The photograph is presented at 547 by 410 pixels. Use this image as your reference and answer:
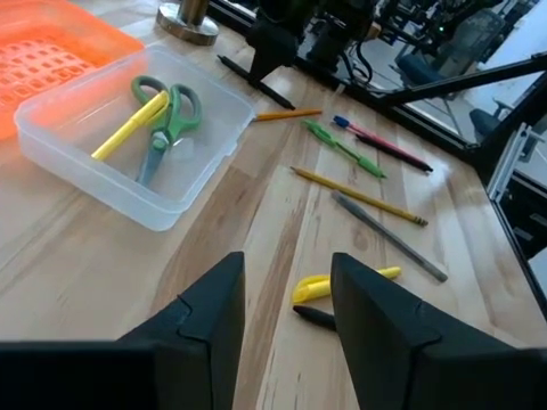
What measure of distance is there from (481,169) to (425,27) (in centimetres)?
130.0

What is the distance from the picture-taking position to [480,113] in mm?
3668

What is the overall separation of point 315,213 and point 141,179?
6.91 inches

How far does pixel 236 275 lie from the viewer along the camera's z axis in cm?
8.8

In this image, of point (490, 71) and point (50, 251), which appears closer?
point (50, 251)

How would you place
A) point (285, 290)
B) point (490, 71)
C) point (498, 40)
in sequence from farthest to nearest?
point (498, 40), point (490, 71), point (285, 290)

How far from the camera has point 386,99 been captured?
705 millimetres

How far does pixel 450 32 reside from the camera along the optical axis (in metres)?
1.645

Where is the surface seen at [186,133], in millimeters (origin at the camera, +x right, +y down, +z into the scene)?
(-89, -72, 372)

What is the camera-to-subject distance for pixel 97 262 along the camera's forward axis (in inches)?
9.13

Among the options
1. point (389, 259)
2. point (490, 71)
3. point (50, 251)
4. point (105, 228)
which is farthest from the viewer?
point (490, 71)

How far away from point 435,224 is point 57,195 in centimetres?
43.2

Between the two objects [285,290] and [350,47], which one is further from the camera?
[350,47]

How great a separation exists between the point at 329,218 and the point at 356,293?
30.4 cm

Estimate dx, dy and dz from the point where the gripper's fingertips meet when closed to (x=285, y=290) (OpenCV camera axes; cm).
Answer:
(0.3, 4.7, 17.8)

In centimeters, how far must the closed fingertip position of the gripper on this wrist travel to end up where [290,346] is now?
16.3

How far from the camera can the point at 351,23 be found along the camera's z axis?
630 millimetres

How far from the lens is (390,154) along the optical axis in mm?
590

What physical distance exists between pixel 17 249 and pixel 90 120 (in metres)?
0.145

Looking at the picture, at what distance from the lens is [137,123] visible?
0.320 metres

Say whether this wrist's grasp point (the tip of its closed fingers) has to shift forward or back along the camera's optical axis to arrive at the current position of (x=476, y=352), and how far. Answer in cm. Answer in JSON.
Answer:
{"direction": "back", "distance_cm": 5.3}

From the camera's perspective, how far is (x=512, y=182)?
2.389 feet

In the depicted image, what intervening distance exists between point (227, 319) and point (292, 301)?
0.217 metres

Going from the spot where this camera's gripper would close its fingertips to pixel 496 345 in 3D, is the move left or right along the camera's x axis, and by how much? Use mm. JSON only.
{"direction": "right", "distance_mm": 30}

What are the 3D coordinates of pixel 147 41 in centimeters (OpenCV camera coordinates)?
(-17.1, -22.2, 49.4)

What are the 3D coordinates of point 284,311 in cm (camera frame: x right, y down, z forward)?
(0.8, 7.9, 27.3)
